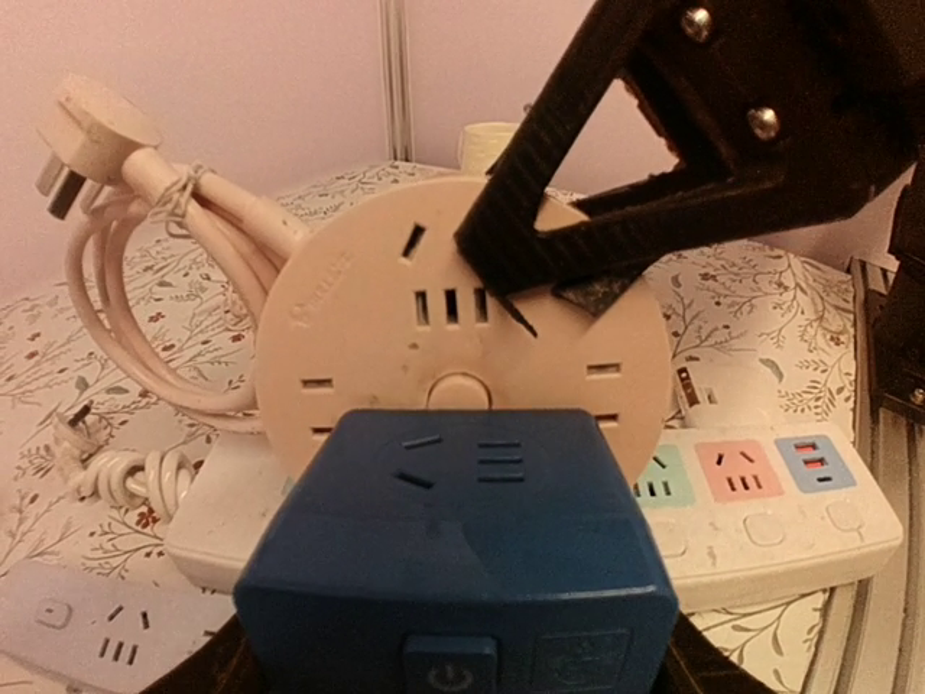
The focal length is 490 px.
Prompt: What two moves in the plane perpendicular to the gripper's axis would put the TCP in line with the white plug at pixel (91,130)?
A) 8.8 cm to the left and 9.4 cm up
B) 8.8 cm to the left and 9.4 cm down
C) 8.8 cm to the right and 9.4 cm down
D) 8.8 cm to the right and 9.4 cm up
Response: A

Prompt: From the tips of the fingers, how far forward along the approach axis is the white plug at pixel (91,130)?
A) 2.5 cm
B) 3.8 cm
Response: B

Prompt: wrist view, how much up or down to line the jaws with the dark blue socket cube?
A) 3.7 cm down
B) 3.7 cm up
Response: B

